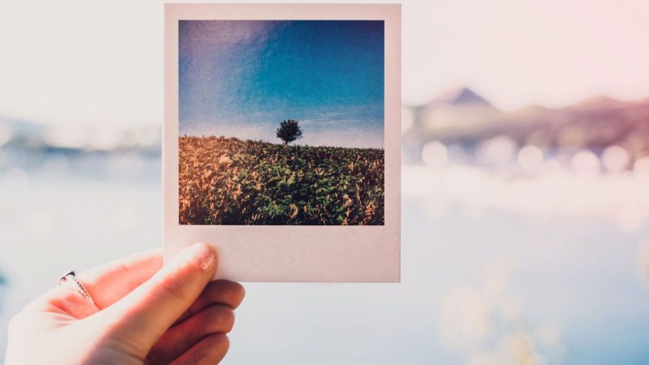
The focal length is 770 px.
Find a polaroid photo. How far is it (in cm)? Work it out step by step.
Pixel: (286, 139)
Edges: (257, 4), (315, 279)
Size in the image = √((315 - 257)² + (279 - 4)²) = 281 px
True size ≈ 10.8 cm
Distance = focal length · true size / size in the image = 770 · 10.8 / 281 = 29.6 cm
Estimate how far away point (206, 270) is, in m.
0.289
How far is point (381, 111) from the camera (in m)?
0.296
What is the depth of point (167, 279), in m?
0.285
